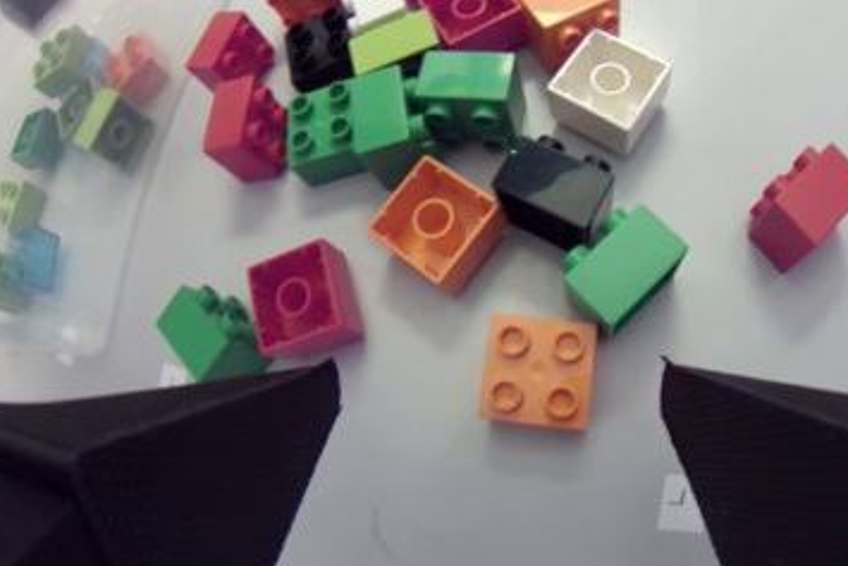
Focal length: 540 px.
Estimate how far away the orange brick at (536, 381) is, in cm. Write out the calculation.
Actual size ~ 3.0 cm
Endpoints: (531, 423), (545, 318)
Size in pixels = sqrt((545 - 531)**2 + (423 - 318)**2) = 106 px
Distance = focal length * actual size / size in pixels = 540 * 3.0 / 106 = 15.3 cm
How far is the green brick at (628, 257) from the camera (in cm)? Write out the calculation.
Actual size ~ 3.3 cm
Endpoints: (578, 308), (662, 223)
Size in pixels = sqrt((662 - 578)**2 + (308 - 223)**2) = 120 px
Distance = focal length * actual size / size in pixels = 540 * 3.3 / 120 = 14.8 cm
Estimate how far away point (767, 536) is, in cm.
6.4
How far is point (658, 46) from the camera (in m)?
0.201
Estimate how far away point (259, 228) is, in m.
0.205
